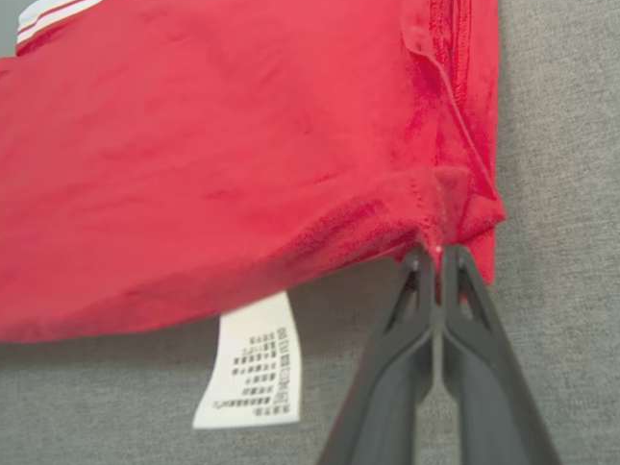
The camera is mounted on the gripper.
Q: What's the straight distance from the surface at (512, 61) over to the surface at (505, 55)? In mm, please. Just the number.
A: 5
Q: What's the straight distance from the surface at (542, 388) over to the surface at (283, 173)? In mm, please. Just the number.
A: 118
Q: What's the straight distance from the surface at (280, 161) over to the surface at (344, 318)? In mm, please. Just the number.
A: 67
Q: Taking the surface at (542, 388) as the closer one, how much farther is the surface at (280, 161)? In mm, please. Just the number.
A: 65
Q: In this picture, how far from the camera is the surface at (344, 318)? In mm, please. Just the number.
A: 166
